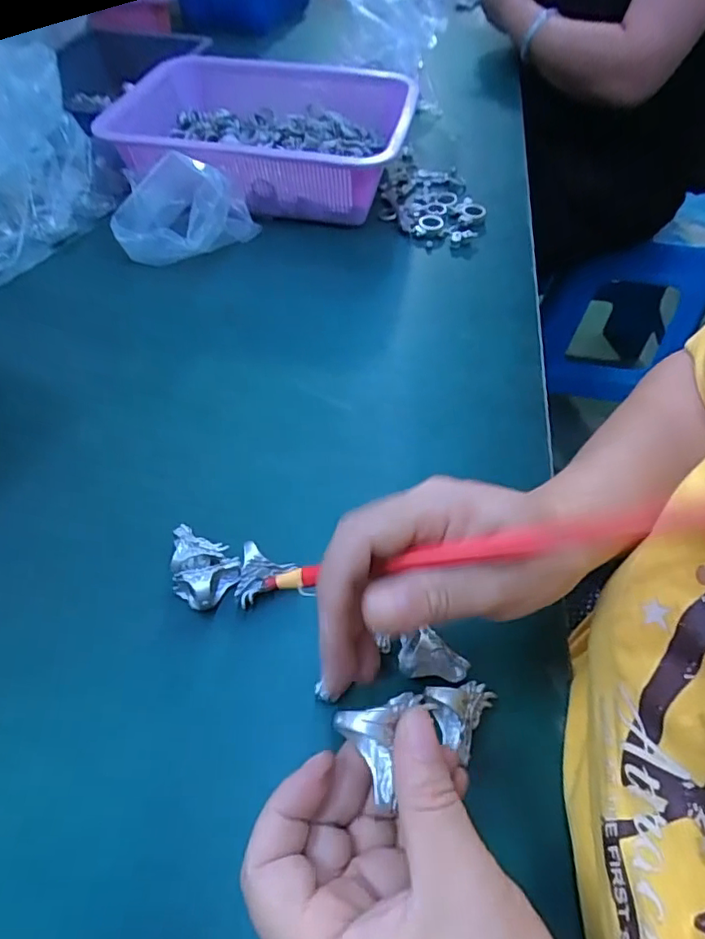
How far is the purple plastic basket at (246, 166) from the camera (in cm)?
56.9
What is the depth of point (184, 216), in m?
0.47
